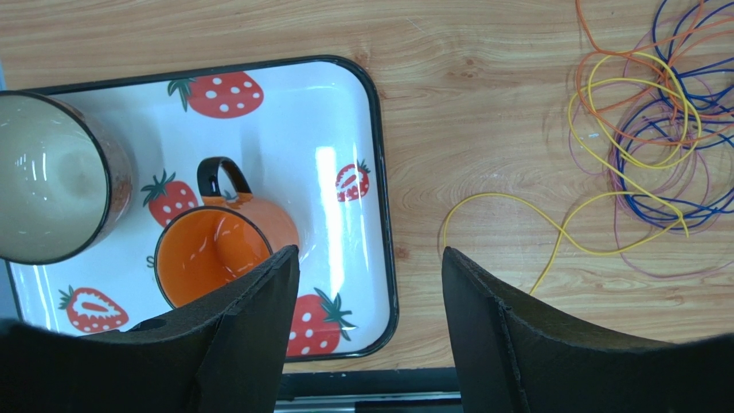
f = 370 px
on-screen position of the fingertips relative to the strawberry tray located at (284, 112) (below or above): below
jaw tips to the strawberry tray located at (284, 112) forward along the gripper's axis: 192 millimetres
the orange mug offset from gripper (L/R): 143 millimetres left
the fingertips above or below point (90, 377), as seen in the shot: above
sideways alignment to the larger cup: 282 millimetres left
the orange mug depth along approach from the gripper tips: 94 millimetres
